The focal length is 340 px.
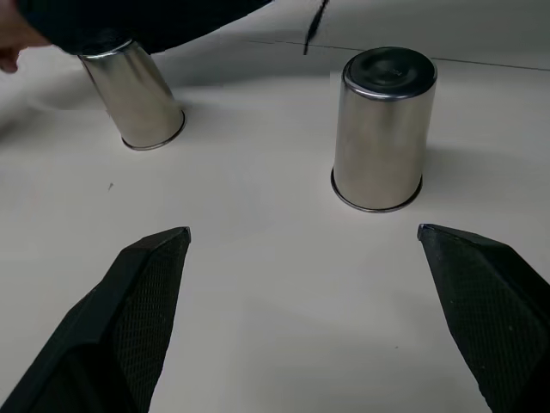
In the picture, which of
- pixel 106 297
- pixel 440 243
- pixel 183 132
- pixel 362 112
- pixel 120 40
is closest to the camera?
pixel 106 297

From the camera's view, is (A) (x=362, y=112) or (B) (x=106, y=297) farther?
(A) (x=362, y=112)

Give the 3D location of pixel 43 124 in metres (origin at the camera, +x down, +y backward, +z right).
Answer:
(-0.080, -0.326, -0.221)

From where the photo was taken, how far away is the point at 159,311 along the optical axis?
7.7 centimetres

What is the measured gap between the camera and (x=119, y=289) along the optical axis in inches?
2.55

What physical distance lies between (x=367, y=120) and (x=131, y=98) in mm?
177

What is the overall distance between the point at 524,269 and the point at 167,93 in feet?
0.877

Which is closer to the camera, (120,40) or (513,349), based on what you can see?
(513,349)

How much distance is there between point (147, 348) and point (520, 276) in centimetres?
7.7

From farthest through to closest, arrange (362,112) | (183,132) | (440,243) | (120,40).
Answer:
(183,132) → (120,40) → (362,112) → (440,243)

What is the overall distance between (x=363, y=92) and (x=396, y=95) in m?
0.016

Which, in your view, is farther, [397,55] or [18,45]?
[18,45]

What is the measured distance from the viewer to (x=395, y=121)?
0.557 feet

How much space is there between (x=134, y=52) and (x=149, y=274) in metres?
0.217

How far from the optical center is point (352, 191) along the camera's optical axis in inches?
8.25

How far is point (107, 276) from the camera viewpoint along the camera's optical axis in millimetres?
69

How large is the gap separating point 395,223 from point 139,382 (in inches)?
6.86

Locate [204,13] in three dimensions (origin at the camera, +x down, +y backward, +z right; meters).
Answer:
(-0.144, -0.251, -0.049)

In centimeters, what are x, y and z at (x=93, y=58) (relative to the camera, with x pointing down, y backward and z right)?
(-10.1, -23.0, -12.1)

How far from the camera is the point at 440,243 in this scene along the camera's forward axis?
9.3 centimetres

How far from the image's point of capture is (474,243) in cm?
7.9

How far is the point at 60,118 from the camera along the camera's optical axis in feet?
1.075

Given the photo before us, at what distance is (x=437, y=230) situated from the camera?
9.6 centimetres
